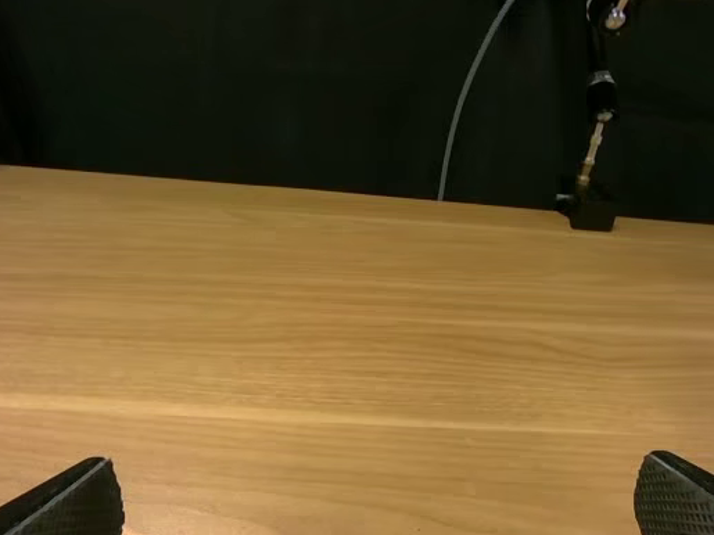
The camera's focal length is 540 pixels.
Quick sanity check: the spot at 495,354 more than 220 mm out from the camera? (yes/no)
yes
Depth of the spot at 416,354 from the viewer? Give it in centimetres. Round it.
37 cm
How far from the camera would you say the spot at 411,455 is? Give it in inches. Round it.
11 in
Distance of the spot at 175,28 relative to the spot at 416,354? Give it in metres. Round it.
0.49 m
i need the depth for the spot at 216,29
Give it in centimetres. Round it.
63 cm
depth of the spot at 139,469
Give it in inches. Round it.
10 in
